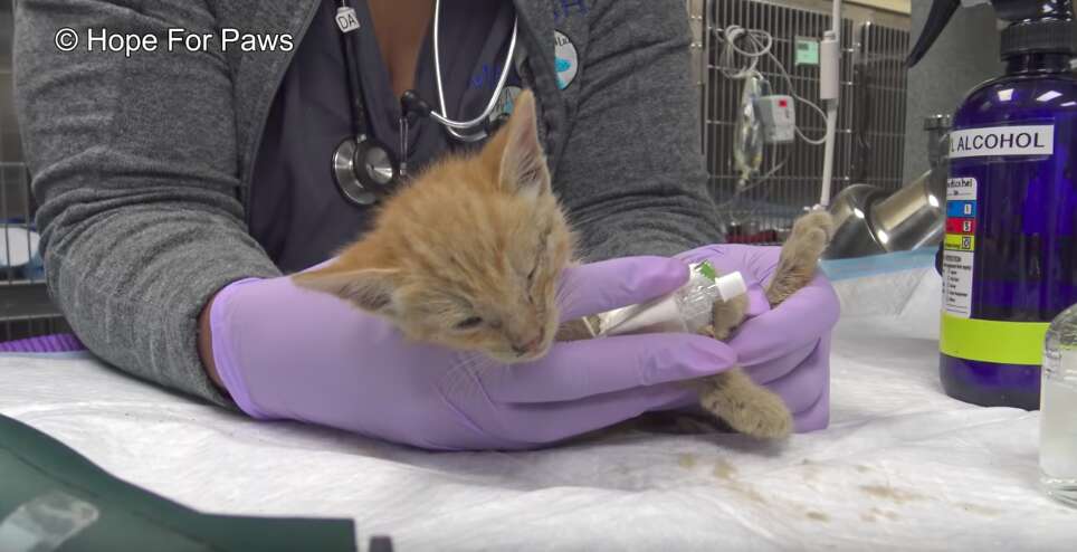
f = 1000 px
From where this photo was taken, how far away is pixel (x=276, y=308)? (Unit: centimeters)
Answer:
42.5
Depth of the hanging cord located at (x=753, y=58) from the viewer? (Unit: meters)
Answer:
0.842
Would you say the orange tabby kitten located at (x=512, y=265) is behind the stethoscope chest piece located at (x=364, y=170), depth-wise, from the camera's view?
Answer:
No.
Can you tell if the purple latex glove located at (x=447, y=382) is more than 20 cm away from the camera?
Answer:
Yes.
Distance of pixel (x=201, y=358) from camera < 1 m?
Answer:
Yes.
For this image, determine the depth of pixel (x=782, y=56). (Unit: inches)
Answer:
34.8
